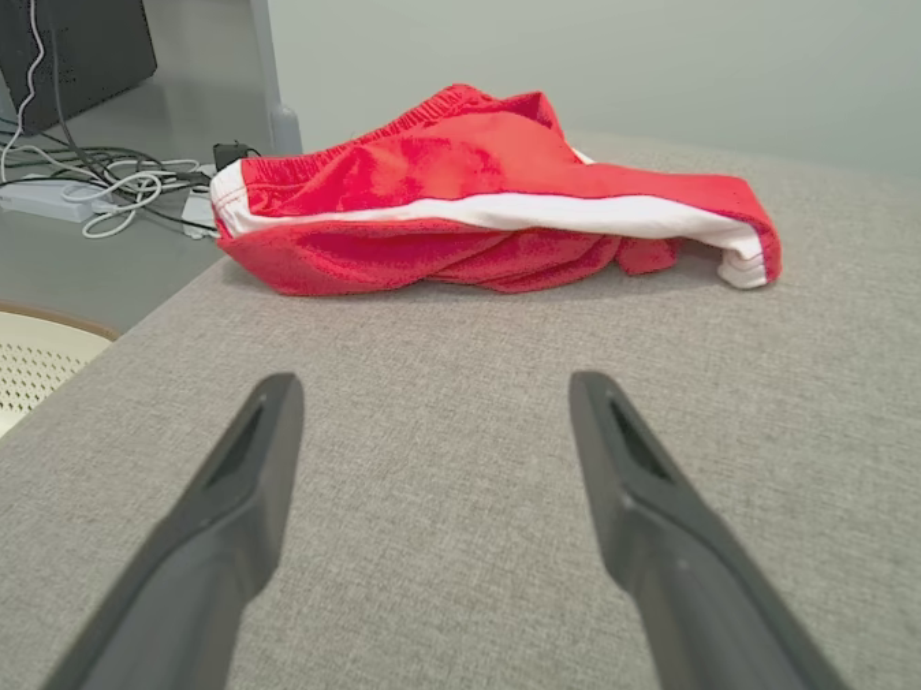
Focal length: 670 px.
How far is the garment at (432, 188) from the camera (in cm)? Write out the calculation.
Actual size ≈ 24.9 cm
Endpoints: (211, 192), (746, 184)
Size in pixels = √((746 - 211)² + (192 - 184)²) = 535 px
Distance = focal length × actual size / size in pixels = 670 × 24.9 / 535 = 31.2 cm
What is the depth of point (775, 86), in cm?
66.2
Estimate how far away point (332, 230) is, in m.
0.280
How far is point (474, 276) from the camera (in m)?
0.285
